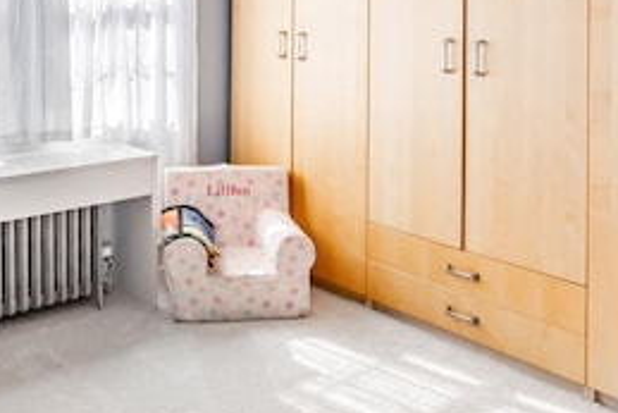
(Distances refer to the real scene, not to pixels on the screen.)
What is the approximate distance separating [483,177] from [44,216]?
1.97 m

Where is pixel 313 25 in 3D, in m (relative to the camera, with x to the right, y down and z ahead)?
(0.02, -0.92, 4.10)

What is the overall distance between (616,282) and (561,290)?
226 mm

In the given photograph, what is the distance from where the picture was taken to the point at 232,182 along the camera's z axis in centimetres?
417

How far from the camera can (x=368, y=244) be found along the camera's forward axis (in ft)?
13.3

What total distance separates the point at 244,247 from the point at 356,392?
116 cm

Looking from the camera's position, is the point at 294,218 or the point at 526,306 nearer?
the point at 526,306

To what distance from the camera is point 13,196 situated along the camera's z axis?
3391mm

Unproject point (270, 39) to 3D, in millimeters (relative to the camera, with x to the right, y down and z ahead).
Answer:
(-208, -898, 4346)

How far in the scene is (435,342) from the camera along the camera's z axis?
12.4ft

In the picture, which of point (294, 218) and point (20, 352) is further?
point (294, 218)

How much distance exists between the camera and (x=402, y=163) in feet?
12.6

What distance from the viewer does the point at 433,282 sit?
3.82 m

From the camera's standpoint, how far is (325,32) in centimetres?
405

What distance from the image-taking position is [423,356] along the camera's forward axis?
142 inches

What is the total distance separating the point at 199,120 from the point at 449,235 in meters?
1.59

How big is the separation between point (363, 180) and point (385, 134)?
26 centimetres

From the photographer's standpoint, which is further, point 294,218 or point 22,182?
point 294,218

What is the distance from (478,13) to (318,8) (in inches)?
36.3

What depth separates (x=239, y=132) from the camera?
463cm

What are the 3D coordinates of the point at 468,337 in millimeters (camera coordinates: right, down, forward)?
(660, 538, 3725)
